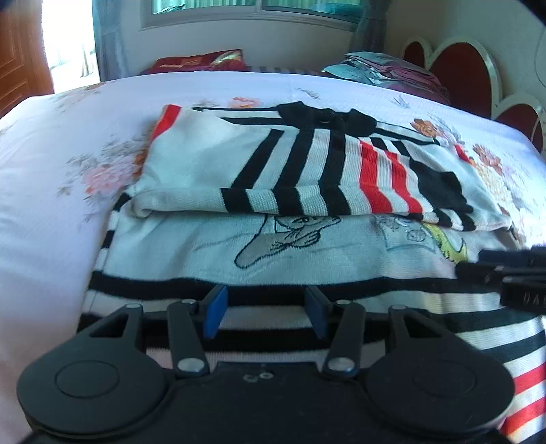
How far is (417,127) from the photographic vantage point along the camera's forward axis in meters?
0.39

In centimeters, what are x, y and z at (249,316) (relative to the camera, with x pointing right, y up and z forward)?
(-1.1, -5.2, 15.1)

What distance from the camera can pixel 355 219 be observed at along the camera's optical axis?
0.21 m

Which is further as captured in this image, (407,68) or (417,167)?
(407,68)

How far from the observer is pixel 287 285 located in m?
0.17

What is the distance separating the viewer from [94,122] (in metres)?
0.32

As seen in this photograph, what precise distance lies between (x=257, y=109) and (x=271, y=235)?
0.24 m

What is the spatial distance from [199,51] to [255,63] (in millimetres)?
426

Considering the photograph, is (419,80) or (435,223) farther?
(419,80)

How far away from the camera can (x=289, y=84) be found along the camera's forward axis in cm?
44.5

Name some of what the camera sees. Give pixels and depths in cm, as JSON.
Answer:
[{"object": "striped sweater", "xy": [307, 178], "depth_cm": 21.5}]

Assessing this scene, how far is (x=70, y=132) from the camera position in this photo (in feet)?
0.99

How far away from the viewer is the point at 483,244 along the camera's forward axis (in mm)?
203

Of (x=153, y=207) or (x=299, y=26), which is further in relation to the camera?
(x=299, y=26)

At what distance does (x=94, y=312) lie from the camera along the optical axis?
137mm

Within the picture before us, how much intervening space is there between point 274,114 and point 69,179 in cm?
29.0

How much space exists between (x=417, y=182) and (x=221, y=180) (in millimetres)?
206

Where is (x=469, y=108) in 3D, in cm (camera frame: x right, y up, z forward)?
(111.3, 68.2, 93.5)
